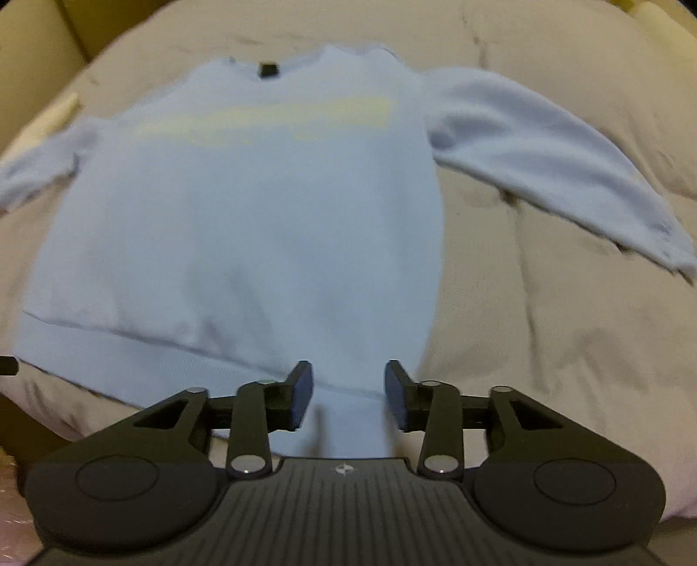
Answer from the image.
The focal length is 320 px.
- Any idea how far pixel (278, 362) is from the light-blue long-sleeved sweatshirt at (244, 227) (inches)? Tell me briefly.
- Roughly 4 inches in a straight line.
